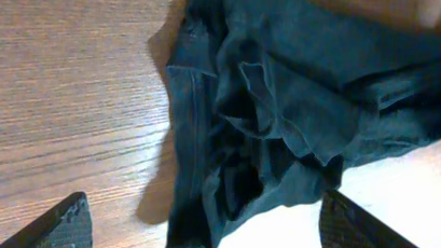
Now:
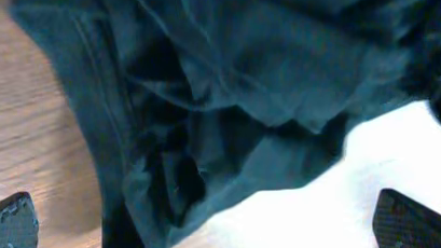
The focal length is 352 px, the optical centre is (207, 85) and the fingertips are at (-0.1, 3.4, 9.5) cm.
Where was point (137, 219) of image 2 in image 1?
[208, 211]
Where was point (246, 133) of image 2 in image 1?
[283, 158]
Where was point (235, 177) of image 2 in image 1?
[276, 186]
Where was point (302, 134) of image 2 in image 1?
[315, 165]
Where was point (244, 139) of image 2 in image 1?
[282, 162]
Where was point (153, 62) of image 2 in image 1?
[234, 106]
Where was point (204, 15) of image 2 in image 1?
[270, 81]
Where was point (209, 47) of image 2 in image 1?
[272, 100]
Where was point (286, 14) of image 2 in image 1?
[312, 85]
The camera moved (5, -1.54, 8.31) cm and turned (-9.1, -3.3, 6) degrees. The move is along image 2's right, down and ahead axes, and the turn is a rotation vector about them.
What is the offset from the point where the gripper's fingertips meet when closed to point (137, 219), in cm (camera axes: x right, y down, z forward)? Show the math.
Same point in image 1: (208, 211)
Lens distortion: small
Without the rotation = (208, 211) rotated by (9.1, 3.3, -6) degrees = (238, 149)
Parallax in x = 238 - 137 = 101 px
Pixels from centre = 238 - 207 = 31 px
Depth = (focal length * move right - pixels from centre * move ahead) / parallax = (352 * 5 - 31 * 8.31) / 101 = (1760 - 257.61) / 101 = 1502.39 / 101 = 14.9 cm
Right of the camera = (x - centre x) * depth / focal length = (137 - 207) * 14.9 / 352 = -3.0 cm
Down from the camera = (y - centre y) * depth / focal length = (219 - 85) * 14.9 / 352 = 5.7 cm
From the fingertips = (right, down, depth) - fingertips = (-3.0, 5.7, 14.9) - (-0.1, 3.4, 9.5) = (-2.9, 2.3, 5.4) cm
Between the fingers? no
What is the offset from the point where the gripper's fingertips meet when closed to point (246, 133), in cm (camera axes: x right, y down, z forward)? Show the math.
Same point in image 1: (283, 158)
Lens distortion: small
Without the rotation = (283, 158) rotated by (9.1, 3.3, -6) degrees = (307, 92)
Parallax in x = 307 - 246 = 61 px
Pixels from centre = 307 - 207 = 100 px
Depth = (focal length * move right - pixels from centre * move ahead) / parallax = (352 * 5 - 100 * 8.31) / 61 = (1760 - 831) / 61 = 929 / 61 = 15.2 cm
Right of the camera = (x - centre x) * depth / focal length = (246 - 207) * 15.2 / 352 = 1.7 cm
Down from the camera = (y - centre y) * depth / focal length = (133 - 85) * 15.2 / 352 = 2.1 cm
From the fingertips = (right, down, depth) - fingertips = (1.7, 2.1, 15.2) - (-0.1, 3.4, 9.5) = (1.8, -1.3, 5.7) cm
Between the fingers? no
